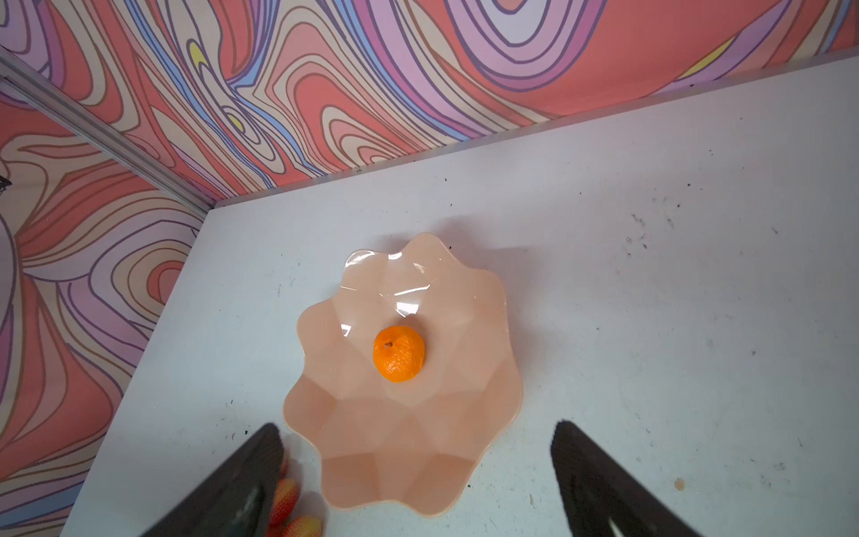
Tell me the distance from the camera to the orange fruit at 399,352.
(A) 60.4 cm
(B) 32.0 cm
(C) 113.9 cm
B

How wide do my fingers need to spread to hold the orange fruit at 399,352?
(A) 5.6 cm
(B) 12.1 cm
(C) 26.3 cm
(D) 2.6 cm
A

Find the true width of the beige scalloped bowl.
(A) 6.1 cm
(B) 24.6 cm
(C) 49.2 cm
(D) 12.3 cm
B

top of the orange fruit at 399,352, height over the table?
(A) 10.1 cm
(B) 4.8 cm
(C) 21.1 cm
B

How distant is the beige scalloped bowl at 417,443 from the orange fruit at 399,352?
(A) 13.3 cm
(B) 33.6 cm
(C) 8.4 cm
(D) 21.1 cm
C

